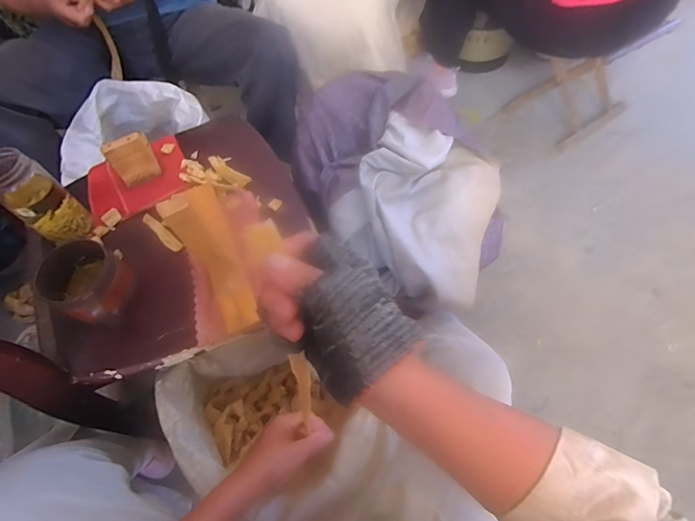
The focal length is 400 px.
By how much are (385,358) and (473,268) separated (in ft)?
1.803

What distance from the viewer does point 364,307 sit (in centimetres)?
23.2

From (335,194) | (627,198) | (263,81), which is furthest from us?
(627,198)

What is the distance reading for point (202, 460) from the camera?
52.2 cm

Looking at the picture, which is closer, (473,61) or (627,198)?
(627,198)

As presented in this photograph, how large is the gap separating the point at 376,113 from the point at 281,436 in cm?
60.9

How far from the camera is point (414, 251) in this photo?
27.86 inches

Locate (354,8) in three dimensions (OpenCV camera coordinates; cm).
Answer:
(2.0, -73.7, 116.0)

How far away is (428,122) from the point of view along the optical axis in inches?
30.46

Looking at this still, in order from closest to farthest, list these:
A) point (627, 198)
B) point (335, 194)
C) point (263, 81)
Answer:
point (335, 194) → point (263, 81) → point (627, 198)

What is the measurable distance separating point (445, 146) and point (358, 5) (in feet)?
2.246

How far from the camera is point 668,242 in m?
1.076

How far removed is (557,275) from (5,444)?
118.5 cm

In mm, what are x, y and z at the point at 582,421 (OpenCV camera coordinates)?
(498, 343, 844)

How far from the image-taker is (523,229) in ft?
3.683

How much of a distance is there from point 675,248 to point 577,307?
1.289 feet

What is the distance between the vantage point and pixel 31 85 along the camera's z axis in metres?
0.827

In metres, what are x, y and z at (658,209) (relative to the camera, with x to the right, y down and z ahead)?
(0.887, -0.145, 1.134)

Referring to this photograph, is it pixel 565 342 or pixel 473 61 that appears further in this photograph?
pixel 473 61

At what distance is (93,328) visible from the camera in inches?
21.50

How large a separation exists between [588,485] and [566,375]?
735mm

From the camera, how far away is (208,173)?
26.37 inches
